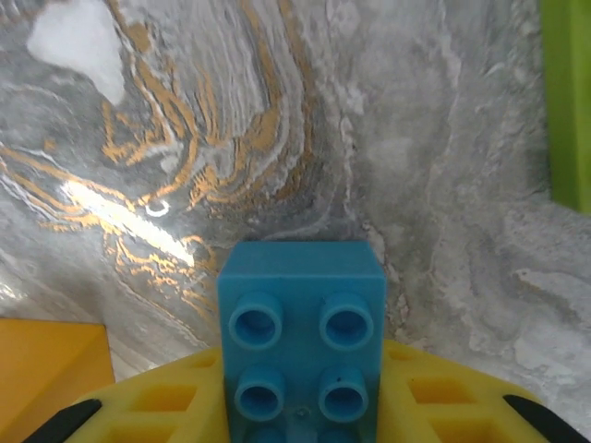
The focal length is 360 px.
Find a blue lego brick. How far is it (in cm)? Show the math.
Position in the image: (302, 304)
Edges: (223, 342), (381, 342)
Size in the image = 381 - 223 = 158 px
Actual size ≈ 3.2 cm
Depth = focal length × actual size / size in the image = 360 × 3.2 / 158 = 7.3 cm
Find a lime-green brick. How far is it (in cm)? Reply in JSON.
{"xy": [565, 17], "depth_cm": 6.1}
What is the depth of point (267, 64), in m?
0.07
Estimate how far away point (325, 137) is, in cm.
7.7
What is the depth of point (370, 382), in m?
0.07
